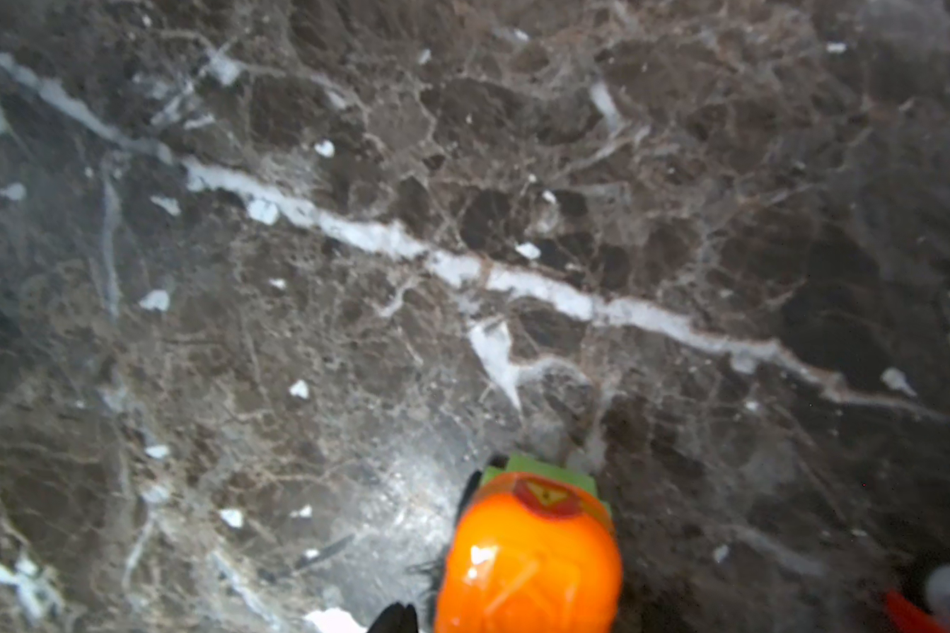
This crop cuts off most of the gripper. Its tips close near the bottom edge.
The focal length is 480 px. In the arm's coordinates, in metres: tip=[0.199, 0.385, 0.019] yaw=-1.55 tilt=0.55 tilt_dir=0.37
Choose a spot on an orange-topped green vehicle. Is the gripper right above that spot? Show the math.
Orange-topped green vehicle: pixel (528, 605)
Going straight down, the gripper lands at: (523, 622)
Offset right in the image ≈ 0.007 m
Offset up in the image ≈ 0.017 m
Image right, in the arm's axes = (cos(yaw), sin(yaw)) = (cos(-1.55), sin(-1.55)) = (0.021, -1.000)
Image up, in the arm's axes = (-sin(yaw), cos(yaw)) = (1.000, 0.021)
Move = offset right × image right + offset up × image up = 0.007 × (0.021, -1.000) + 0.017 × (1.000, 0.021) = (0.017, -0.007) m
Goal = tip + move = (0.199, 0.385) + (0.017, -0.007) = (0.216, 0.378) m
Distance to move = √(0.017² + (-0.007)²) = 0.018 m
Lined up (within 0.02 m)? 0.018 < 0.02, so yes
